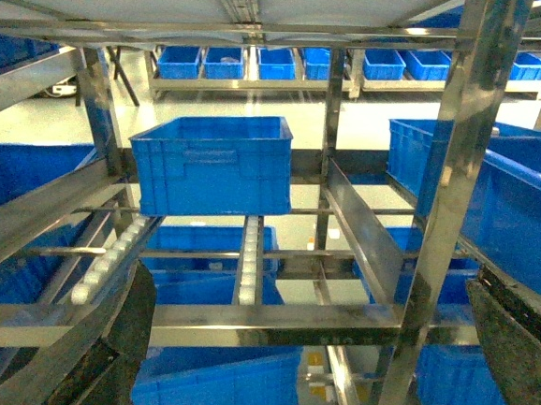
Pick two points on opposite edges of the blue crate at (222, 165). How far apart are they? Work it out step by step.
Real span ~ 29.9 cm
Endpoints: (138, 166), (289, 165)
Apparent span = sqrt((289 - 138)**2 + (166 - 165)**2) = 151 px
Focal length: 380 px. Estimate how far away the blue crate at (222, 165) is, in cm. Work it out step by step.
Depth = focal length * real span / apparent span = 380 * 29.9 / 151 = 75.2 cm
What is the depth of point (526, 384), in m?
0.077
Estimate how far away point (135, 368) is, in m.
0.090
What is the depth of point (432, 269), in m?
0.424
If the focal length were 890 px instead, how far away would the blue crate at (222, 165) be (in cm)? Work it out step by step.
Depth = focal length * real span / apparent span = 890 * 29.9 / 151 = 176.2 cm
